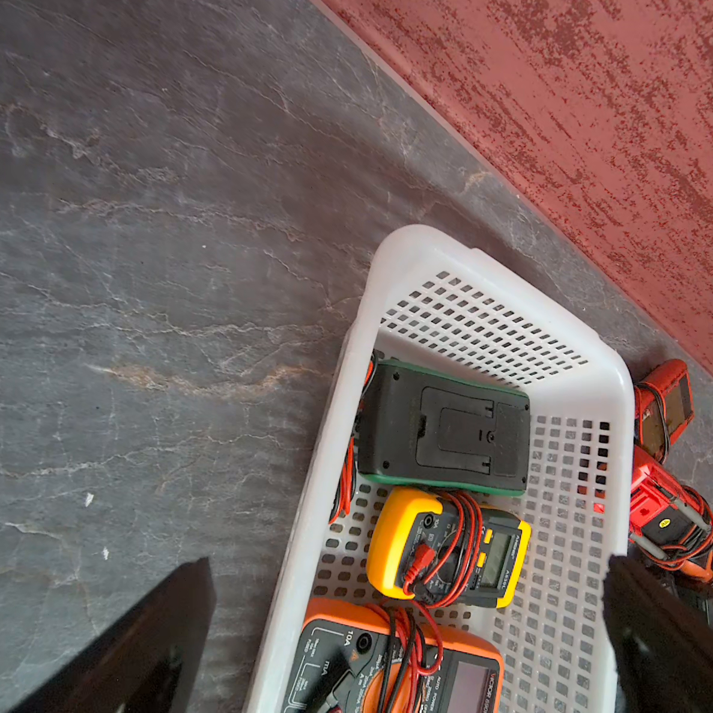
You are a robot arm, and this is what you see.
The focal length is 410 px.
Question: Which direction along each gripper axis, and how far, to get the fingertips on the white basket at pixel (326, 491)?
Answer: Left 3.5 cm / down 4.5 cm / forward 7.2 cm.

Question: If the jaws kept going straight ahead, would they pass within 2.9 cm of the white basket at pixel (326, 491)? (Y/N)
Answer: N.

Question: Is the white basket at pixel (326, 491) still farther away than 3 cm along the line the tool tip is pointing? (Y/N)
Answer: Y.

